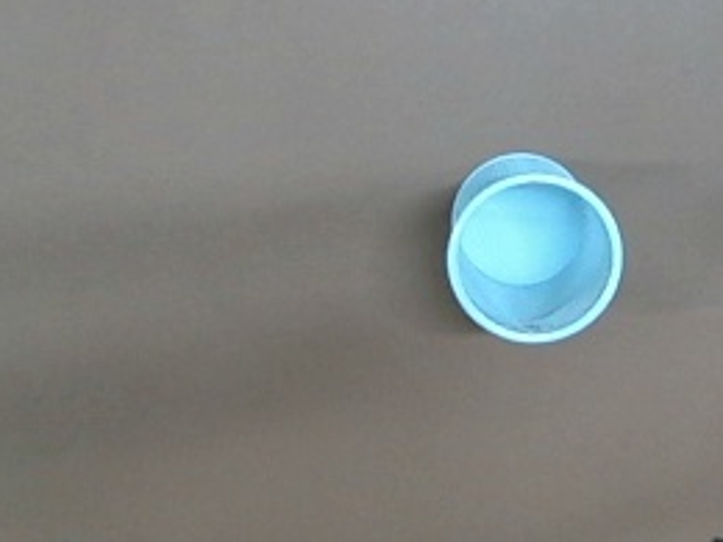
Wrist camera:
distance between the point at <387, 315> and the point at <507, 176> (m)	0.14
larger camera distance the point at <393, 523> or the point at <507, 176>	point at <393, 523>
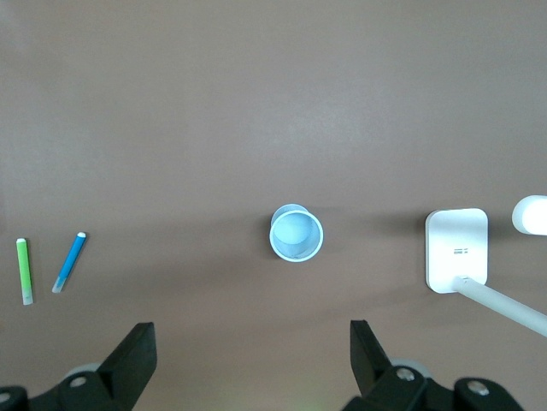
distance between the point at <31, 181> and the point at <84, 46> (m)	0.27
